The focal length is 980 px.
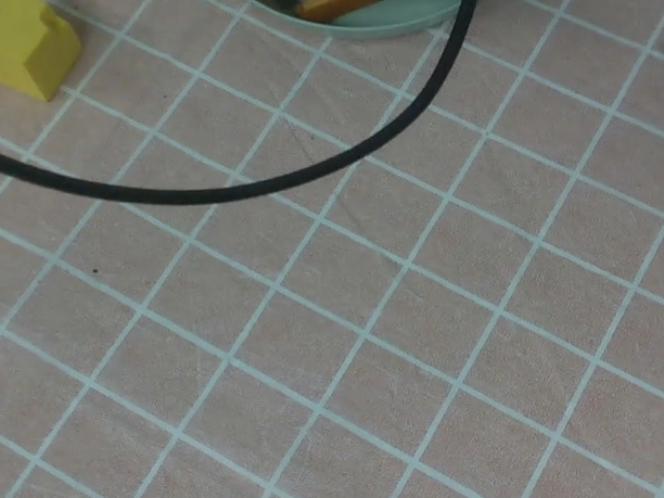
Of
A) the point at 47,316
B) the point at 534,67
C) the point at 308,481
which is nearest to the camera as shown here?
the point at 308,481

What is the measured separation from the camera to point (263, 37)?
51.8cm

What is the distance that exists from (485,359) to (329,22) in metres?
0.195

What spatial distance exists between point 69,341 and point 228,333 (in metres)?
0.073

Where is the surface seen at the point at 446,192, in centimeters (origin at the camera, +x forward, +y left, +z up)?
(47.4, -5.5, 2.7)

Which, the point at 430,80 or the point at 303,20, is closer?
the point at 430,80

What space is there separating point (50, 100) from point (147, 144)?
5.8cm

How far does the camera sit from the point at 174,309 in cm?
46.2

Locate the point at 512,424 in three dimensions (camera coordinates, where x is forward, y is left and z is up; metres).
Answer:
(0.426, -0.079, -0.077)

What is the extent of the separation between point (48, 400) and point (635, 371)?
264mm

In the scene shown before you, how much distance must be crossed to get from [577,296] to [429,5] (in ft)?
0.567

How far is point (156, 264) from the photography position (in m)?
0.472

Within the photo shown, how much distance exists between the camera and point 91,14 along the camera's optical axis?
53.2 centimetres

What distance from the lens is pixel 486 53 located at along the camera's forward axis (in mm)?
503

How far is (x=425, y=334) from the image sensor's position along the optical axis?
44.6 cm

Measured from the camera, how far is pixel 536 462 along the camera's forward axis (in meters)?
0.419

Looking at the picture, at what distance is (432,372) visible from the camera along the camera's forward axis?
0.439 m

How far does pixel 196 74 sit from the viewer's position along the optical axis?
1.681ft

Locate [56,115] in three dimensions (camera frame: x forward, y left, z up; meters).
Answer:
(0.509, 0.139, 0.067)

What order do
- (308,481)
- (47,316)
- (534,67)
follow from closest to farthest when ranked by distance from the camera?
(308,481), (47,316), (534,67)

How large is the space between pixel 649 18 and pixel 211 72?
226 millimetres

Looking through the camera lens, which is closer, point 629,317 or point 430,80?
point 629,317

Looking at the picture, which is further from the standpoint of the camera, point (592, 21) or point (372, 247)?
point (592, 21)
